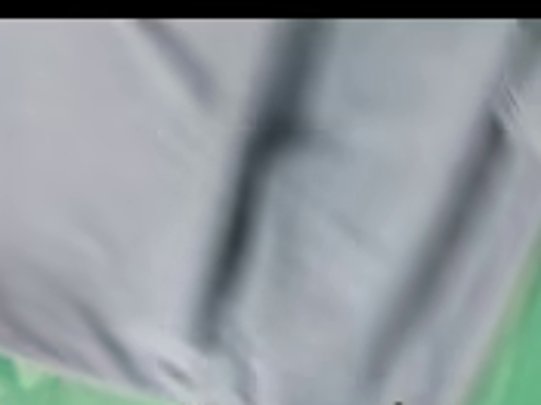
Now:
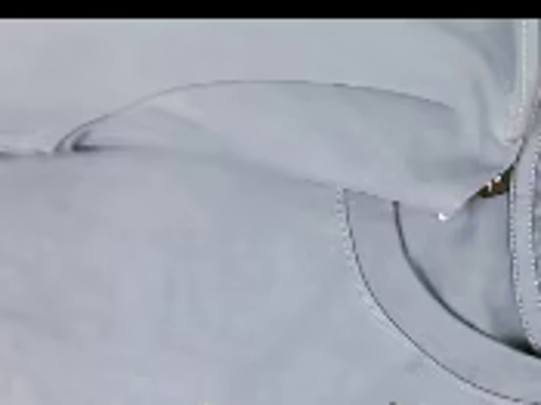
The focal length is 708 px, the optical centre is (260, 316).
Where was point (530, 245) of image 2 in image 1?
out of view
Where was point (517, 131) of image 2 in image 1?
out of view
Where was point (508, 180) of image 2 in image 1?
out of view
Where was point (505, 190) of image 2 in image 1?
out of view
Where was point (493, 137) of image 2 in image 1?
out of view
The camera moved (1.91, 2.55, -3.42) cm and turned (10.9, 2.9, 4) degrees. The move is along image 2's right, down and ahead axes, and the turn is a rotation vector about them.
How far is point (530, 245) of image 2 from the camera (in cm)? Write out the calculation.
In image 1: out of view, so can't triangulate
Depth ≈ 30.5 cm
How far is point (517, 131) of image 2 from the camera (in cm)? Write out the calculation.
In image 1: out of view, so can't triangulate
Depth ≈ 29.0 cm
